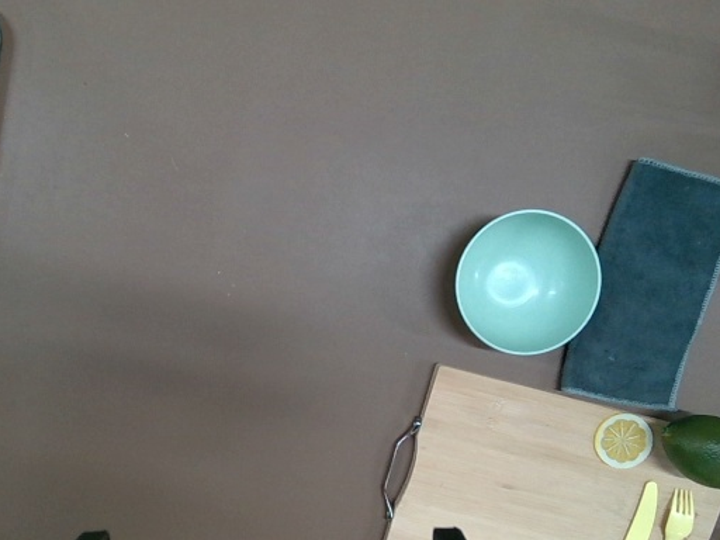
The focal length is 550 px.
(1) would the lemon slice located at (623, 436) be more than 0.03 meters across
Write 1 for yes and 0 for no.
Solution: 1
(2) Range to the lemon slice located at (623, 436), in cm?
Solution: About 55.3 centimeters.
